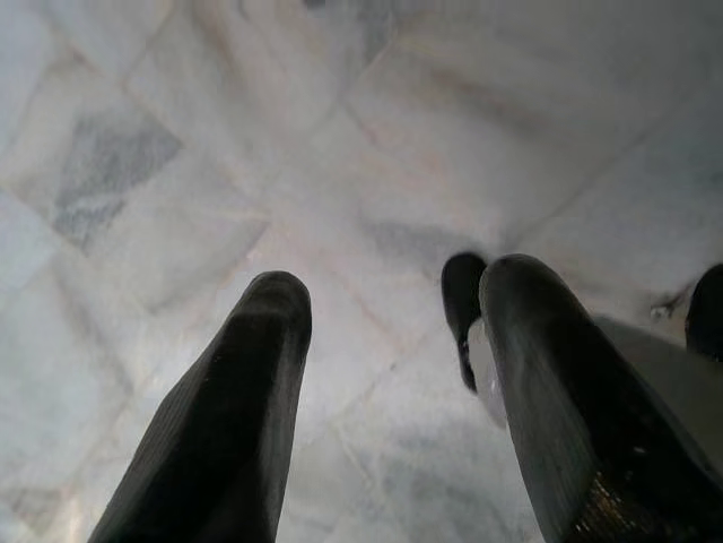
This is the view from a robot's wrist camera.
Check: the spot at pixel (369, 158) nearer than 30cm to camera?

no

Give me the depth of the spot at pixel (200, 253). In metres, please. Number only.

0.703

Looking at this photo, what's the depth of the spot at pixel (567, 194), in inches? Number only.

24.1

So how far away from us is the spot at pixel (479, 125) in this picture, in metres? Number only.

0.615

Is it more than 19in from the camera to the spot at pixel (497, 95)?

yes

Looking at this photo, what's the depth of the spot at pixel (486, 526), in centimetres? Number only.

67.5

